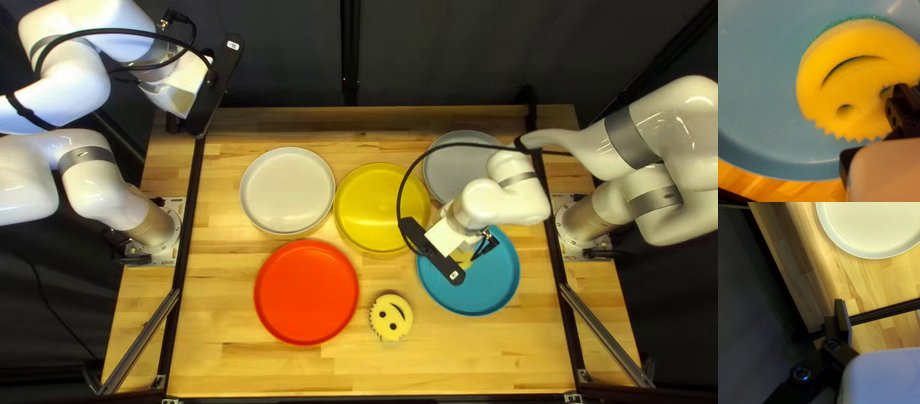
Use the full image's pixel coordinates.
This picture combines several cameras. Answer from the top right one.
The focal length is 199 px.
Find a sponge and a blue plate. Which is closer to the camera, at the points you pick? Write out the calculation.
Sponge: pixel (856, 83), depth ≈ 14.5 cm
Blue plate: pixel (718, 73), depth ≈ 17.8 cm
Compare the depths: 14.5 < 17.8
Closer: sponge
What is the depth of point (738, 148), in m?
0.221
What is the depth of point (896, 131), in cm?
11.1
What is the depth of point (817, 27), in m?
0.161
